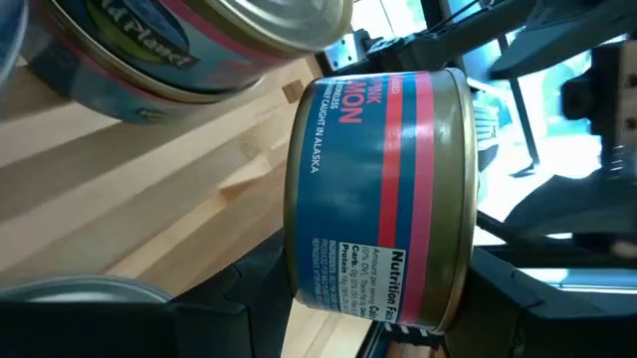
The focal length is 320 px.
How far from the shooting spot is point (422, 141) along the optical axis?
0.07 m

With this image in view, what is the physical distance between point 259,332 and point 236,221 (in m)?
0.10

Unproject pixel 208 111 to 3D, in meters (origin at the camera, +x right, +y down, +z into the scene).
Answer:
(-0.054, -0.034, 0.155)

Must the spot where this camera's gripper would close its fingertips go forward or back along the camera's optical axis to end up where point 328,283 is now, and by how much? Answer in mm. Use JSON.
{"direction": "back", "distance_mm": 28}

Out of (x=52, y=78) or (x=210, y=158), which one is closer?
(x=52, y=78)

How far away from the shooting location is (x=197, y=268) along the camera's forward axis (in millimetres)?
143

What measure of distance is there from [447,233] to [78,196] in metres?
0.12

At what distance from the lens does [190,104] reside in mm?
114

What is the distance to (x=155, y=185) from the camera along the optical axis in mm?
136

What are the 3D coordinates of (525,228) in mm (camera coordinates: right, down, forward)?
(100, 23, 157)

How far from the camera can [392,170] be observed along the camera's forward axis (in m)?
0.07

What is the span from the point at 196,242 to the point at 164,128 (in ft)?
0.17

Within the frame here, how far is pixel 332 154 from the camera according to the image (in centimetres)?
7.7

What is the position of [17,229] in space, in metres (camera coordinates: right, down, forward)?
(-0.094, 0.014, 0.098)

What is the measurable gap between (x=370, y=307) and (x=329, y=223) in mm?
26

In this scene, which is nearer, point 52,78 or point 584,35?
point 52,78

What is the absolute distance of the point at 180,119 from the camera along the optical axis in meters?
0.14

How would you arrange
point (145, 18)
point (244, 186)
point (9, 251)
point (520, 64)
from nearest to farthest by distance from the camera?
point (145, 18)
point (9, 251)
point (520, 64)
point (244, 186)

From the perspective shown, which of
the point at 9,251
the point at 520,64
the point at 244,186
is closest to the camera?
the point at 9,251

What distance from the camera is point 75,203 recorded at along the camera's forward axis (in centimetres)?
11.3

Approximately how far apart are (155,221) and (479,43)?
1.578ft

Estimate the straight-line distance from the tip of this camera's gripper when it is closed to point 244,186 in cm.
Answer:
7.7

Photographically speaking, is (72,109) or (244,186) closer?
(72,109)

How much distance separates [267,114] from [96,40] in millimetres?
103

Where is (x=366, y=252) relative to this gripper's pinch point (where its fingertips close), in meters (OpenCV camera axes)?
(0.001, -0.003, -0.034)

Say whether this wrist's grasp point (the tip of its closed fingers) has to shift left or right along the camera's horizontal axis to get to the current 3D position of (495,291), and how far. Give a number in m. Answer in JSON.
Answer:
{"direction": "right", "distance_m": 0.024}

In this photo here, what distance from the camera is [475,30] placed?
444 millimetres
